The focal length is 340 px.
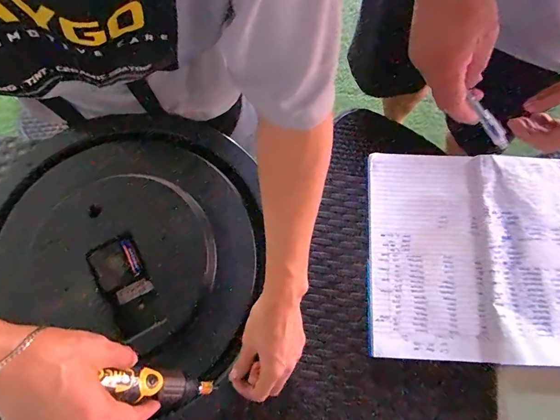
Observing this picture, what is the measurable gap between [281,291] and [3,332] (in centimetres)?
24.0

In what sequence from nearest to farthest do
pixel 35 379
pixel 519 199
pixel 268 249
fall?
pixel 35 379, pixel 268 249, pixel 519 199

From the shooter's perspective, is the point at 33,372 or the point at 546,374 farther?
the point at 546,374

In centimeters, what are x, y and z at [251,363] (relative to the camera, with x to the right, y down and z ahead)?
(-3.3, 18.4, 41.4)

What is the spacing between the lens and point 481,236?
0.471m

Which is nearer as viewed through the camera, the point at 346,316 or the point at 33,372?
the point at 33,372

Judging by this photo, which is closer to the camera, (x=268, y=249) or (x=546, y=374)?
(x=268, y=249)

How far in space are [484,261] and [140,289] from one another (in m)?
0.466

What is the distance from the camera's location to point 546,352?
42.6 cm

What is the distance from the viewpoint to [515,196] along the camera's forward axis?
0.475 meters

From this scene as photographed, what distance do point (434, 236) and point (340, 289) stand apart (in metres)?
0.153

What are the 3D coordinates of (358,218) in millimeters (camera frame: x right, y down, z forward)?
(115, 12, 504)

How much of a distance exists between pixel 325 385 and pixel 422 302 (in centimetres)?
17.2

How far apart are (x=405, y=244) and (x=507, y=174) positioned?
177 millimetres

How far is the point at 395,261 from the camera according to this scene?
47.2cm

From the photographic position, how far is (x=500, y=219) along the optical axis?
472 mm

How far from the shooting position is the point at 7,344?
0.251 meters

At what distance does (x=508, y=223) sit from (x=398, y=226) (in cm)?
14.9

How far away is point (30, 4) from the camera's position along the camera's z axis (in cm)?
21.4

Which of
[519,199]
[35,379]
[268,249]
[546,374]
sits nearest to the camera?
[35,379]

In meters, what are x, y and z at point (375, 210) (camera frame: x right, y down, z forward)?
(0.138, 0.001, 0.494)

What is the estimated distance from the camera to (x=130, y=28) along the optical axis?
254mm

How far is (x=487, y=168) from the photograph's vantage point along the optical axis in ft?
1.602
